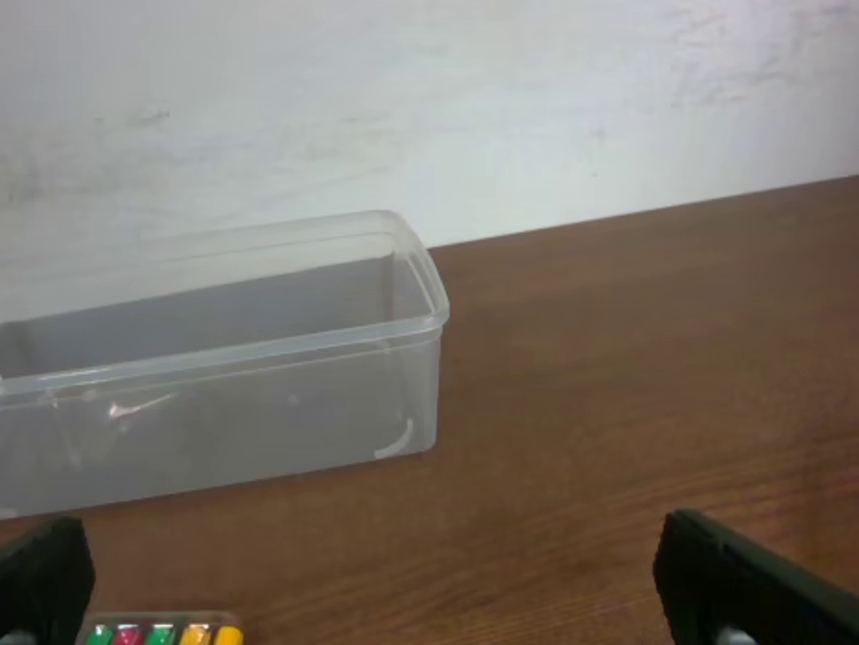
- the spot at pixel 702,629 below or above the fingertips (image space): below
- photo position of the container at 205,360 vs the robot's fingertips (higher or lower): higher
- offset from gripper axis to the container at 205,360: left by 8.6 cm, then down by 7.2 cm
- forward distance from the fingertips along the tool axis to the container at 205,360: 19.2 cm
